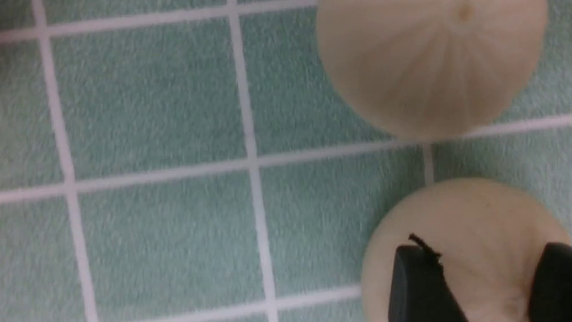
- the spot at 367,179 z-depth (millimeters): 142
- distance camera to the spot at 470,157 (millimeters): 144
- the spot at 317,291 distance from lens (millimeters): 145
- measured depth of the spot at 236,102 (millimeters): 137
